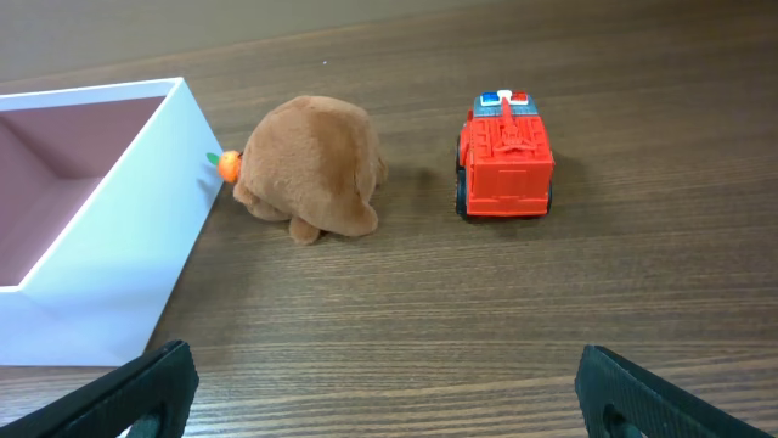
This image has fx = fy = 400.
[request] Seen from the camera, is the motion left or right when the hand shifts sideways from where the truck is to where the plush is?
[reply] left
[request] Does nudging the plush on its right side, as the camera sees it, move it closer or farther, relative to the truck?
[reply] farther
